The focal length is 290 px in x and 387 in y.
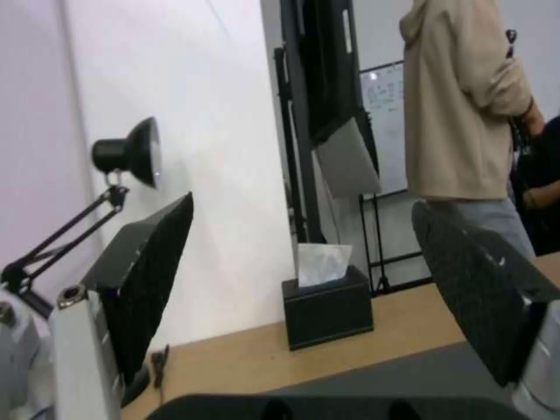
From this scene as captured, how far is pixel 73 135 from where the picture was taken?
2.514 feet

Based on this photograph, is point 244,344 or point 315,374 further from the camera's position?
point 244,344

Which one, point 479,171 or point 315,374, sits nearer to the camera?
point 315,374

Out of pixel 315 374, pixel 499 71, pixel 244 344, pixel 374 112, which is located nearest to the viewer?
pixel 315 374

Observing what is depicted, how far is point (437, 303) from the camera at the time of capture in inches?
27.48

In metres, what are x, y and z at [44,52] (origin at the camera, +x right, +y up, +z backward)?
(-0.637, 0.318, -0.750)

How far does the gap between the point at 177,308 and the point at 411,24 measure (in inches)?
49.39

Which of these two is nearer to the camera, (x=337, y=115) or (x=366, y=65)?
(x=337, y=115)

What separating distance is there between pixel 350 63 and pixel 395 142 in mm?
2161

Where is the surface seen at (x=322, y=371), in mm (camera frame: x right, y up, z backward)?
(83, -240, -555)

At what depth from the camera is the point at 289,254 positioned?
2.658ft

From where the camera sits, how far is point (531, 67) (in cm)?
277.0

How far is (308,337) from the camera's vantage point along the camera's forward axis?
641mm

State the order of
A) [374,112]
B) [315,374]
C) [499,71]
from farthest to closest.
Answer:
[374,112] > [499,71] > [315,374]

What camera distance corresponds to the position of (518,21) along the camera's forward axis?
2759 millimetres

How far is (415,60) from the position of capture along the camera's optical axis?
49.06 inches

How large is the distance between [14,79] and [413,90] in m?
1.440

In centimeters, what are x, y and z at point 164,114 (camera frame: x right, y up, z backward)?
(-32.8, 20.2, -79.4)

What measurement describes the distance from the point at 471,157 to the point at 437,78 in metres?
0.275

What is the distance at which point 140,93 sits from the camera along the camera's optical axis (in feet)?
2.591

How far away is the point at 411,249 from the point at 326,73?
2464mm

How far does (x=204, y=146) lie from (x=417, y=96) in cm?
98.2

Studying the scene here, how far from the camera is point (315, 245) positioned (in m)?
0.673
